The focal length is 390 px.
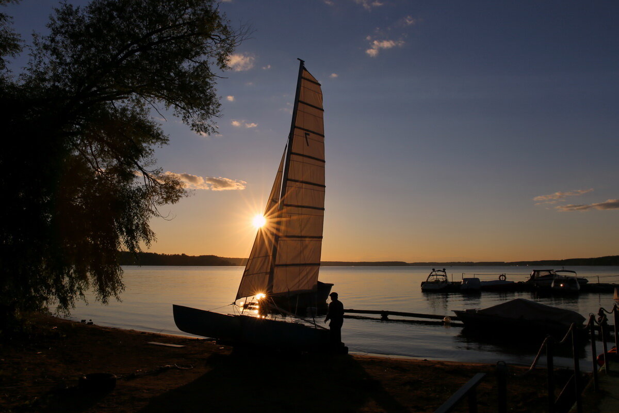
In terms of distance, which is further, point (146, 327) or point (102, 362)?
point (146, 327)

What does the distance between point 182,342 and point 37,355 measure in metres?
5.96

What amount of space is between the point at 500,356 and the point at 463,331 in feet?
23.6

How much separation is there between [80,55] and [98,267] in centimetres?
656

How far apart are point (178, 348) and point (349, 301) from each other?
4264cm

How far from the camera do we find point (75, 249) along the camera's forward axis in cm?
1149

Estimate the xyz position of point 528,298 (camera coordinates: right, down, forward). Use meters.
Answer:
(36.31, 15.15, 65.31)

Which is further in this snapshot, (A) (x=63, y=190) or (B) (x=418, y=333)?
(B) (x=418, y=333)

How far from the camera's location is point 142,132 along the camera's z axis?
1409 cm

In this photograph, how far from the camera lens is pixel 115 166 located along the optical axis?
43.8ft

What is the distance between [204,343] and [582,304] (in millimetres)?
52167

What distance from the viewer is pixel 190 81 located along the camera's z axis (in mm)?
13422

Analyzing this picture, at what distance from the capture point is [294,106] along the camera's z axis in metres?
17.6

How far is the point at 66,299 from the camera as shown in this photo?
12352 millimetres

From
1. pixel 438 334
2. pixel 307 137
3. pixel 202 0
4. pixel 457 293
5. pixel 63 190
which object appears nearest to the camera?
pixel 63 190

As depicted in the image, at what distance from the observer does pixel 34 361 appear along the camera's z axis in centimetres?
1298

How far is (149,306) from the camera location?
46.7 meters

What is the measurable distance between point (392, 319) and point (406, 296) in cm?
3587

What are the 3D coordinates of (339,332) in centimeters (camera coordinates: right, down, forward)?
(117, 490, 1535)

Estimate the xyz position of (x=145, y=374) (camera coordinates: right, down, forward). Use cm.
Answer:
(-493, 503, 1188)

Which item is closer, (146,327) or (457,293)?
(146,327)

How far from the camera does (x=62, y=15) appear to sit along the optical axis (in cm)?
1232

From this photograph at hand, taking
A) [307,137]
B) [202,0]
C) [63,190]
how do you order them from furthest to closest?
[307,137], [202,0], [63,190]
